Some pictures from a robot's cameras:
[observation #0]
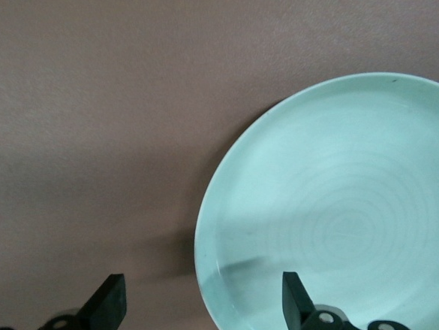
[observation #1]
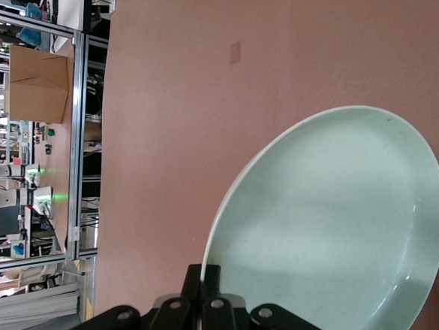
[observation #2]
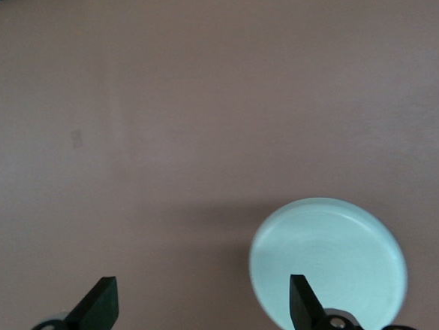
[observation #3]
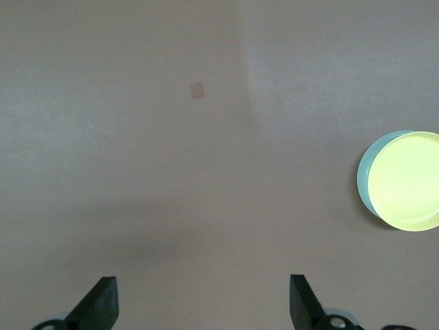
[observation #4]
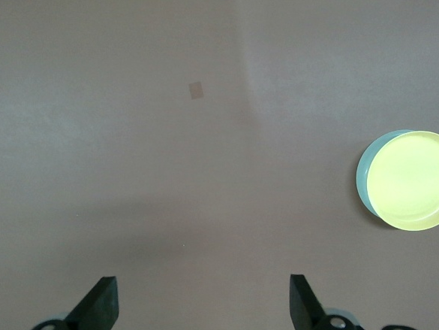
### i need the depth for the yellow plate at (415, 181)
Around 0.543 meters.

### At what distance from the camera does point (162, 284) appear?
Around 0.586 meters.

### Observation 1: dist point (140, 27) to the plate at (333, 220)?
Around 0.692 meters.

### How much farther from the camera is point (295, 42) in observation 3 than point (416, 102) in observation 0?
0.385 meters.

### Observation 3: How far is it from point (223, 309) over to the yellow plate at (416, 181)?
Around 0.456 meters.

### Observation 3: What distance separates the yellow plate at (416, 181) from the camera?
Around 0.543 meters.

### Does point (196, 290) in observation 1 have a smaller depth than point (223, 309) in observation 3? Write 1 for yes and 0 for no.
1

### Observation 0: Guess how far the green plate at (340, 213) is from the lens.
Around 0.168 meters.

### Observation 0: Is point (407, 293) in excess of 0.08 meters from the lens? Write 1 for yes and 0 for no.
1

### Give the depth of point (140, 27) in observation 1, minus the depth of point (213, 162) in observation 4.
0.143 meters.

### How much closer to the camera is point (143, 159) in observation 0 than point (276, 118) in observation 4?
0.391 meters.

